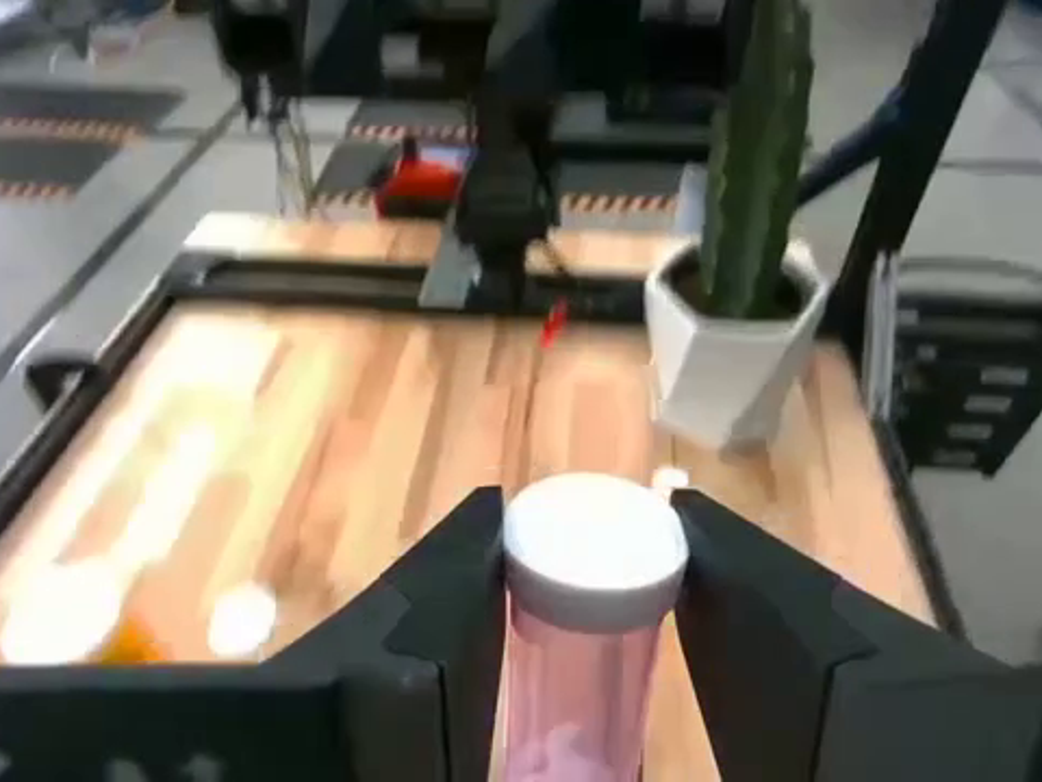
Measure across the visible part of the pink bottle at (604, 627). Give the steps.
Physical span ≈ 1.9 cm
Endpoints: (511, 627), (658, 627)
Span in pixels = 658 - 511 = 147 px
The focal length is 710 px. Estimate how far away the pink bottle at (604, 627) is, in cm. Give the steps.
Distance from the camera = focal length × physical span / span in pixels = 710 × 1.9 / 147 = 9.2 cm
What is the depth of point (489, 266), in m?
0.722
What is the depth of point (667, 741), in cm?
44.5
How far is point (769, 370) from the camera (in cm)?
54.2
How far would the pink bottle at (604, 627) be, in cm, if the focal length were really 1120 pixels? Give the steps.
Distance from the camera = focal length × physical span / span in pixels = 1120 × 1.9 / 147 = 14.5 cm
